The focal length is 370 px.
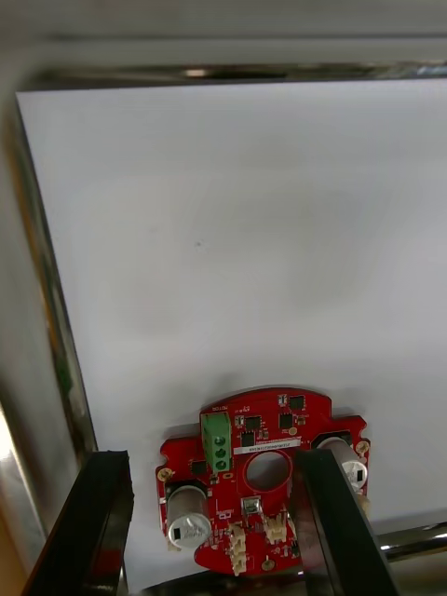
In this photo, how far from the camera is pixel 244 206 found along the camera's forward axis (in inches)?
4.61

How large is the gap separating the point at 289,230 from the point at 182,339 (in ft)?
0.174

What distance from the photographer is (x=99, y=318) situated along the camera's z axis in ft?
0.403

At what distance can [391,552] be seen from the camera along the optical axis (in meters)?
0.184

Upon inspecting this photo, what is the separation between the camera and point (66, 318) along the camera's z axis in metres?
0.121

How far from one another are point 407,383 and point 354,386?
0.025m

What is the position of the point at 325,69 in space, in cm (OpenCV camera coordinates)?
(3.3, -6.5, 10.7)

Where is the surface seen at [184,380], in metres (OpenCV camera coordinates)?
(-0.011, 0.034, 0.137)

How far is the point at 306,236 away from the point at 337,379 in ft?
0.204

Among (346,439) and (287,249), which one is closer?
(287,249)

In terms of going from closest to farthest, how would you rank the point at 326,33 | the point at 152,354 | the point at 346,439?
the point at 326,33, the point at 152,354, the point at 346,439

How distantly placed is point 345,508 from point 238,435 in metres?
0.068

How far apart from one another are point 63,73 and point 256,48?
0.053 meters

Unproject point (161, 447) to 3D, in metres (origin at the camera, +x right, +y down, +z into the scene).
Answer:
(-0.021, 0.062, 0.143)

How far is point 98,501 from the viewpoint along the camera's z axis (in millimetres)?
85

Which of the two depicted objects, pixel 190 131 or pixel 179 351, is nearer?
pixel 190 131

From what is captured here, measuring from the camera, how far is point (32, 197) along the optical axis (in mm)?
104

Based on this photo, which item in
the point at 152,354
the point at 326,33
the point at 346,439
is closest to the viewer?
the point at 326,33

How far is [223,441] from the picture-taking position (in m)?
0.134

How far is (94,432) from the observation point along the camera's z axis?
0.139m

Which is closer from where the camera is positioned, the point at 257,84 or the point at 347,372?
the point at 257,84

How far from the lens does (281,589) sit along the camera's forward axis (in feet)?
0.571

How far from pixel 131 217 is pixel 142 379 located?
5.9 cm
